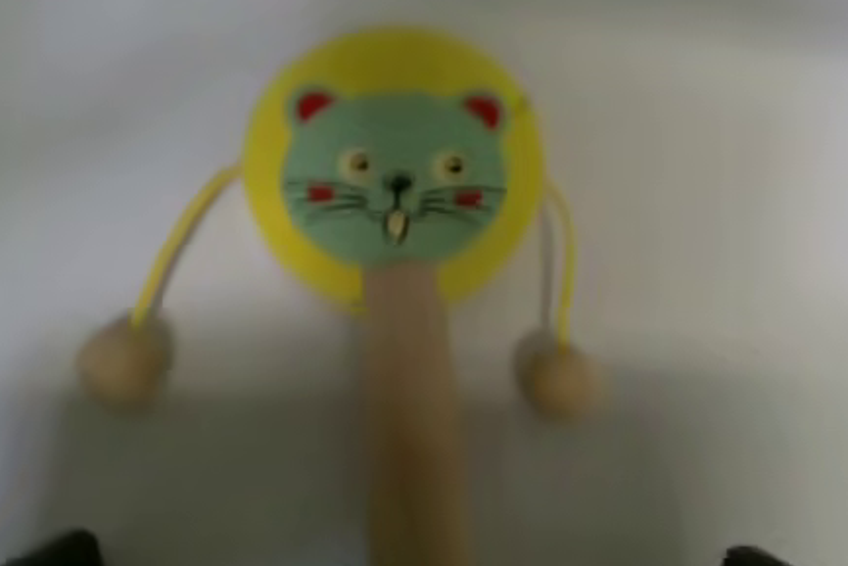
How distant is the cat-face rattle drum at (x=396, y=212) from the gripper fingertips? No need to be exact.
54 millimetres
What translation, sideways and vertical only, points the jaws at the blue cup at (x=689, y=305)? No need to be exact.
blue cup not visible
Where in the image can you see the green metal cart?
not in the image
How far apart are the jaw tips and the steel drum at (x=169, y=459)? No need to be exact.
steel drum not visible
